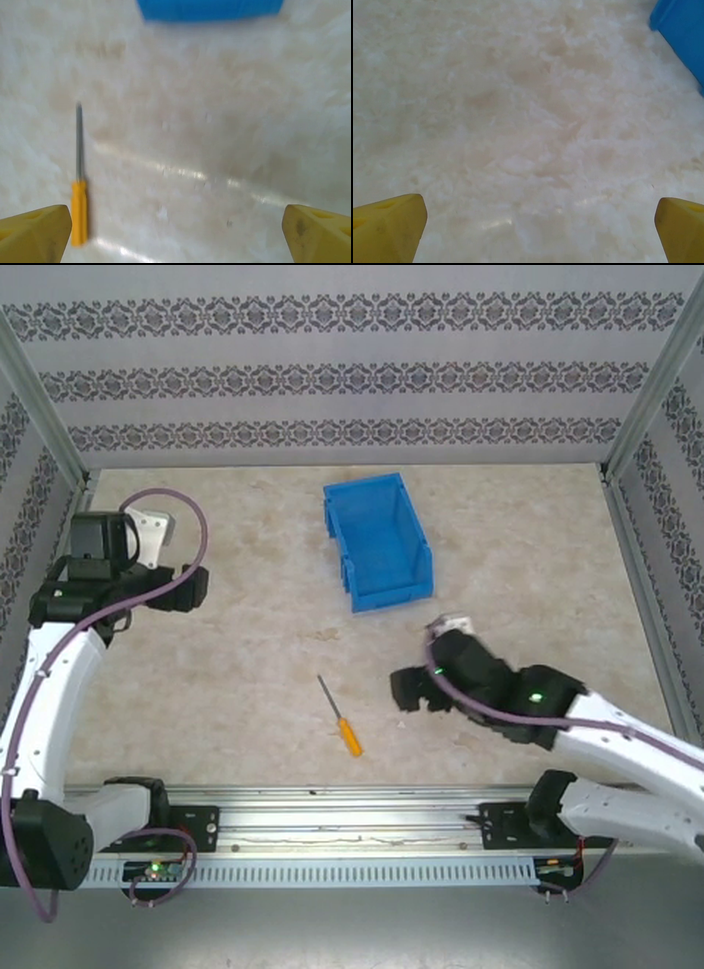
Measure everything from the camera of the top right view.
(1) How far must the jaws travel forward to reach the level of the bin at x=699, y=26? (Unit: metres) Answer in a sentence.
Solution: The fingertips would draw level with the bin at x=699, y=26 after a forward move of 0.269 metres.
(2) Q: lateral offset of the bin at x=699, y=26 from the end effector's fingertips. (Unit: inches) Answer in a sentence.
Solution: Taken left-right from the claw, the bin at x=699, y=26 is located 8.5 inches right.
